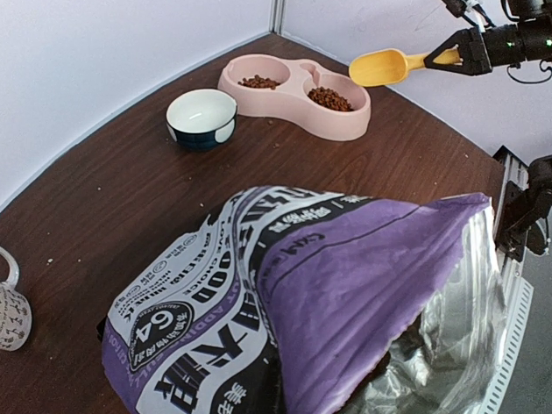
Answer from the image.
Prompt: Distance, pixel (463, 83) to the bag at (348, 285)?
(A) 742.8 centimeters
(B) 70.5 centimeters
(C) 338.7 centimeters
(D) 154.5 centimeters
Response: (B) 70.5 centimeters

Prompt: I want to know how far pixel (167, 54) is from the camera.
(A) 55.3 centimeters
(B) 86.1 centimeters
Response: (A) 55.3 centimeters

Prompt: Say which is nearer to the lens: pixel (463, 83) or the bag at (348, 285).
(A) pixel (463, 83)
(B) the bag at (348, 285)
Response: (B) the bag at (348, 285)

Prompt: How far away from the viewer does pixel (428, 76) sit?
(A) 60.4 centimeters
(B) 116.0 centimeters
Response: (A) 60.4 centimeters

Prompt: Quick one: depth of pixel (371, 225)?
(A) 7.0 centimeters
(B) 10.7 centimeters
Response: (B) 10.7 centimeters

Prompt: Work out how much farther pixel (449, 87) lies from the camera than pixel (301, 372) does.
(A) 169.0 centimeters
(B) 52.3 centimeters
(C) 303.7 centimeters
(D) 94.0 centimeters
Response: (B) 52.3 centimeters

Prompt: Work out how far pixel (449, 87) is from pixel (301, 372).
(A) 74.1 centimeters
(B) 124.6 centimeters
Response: (A) 74.1 centimeters

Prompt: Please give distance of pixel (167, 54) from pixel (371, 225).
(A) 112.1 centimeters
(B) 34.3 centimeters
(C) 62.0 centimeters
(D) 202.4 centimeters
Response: (C) 62.0 centimeters

